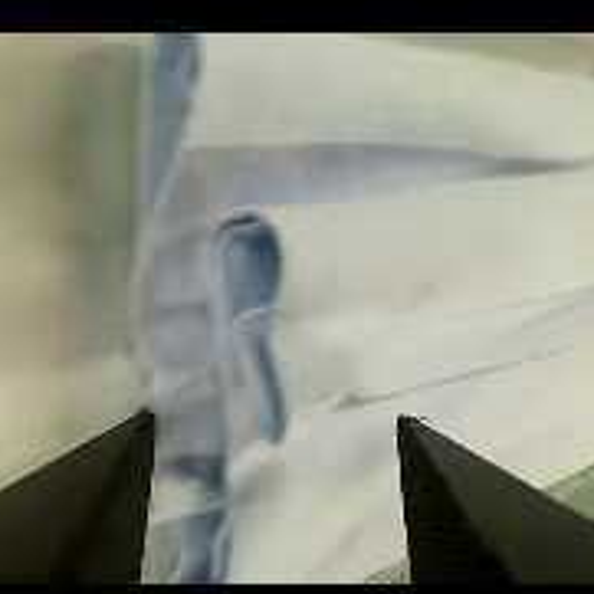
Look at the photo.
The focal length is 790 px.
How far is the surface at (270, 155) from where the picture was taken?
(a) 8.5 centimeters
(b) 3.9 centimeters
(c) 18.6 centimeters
(c)
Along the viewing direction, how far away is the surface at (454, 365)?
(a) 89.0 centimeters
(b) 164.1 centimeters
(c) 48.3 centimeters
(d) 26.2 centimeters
(d)
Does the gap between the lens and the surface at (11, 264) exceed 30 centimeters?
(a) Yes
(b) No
(b)
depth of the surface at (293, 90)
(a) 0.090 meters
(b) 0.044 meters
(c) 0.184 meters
(c)
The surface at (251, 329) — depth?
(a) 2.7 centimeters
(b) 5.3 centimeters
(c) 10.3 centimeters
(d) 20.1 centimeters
(d)
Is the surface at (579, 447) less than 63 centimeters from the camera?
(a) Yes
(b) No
(a)
